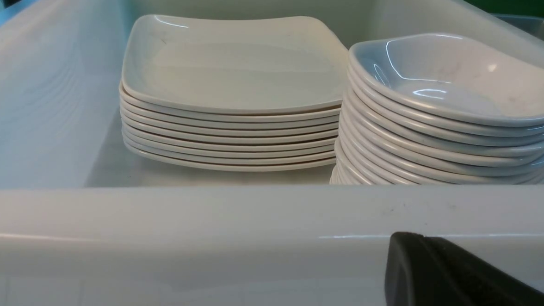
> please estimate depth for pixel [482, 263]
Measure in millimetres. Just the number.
100
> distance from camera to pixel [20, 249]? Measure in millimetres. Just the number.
128
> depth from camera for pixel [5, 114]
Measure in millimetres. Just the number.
257
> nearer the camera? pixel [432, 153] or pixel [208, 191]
pixel [208, 191]
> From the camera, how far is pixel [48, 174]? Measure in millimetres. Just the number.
312
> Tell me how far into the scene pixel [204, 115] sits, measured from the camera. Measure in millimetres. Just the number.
341
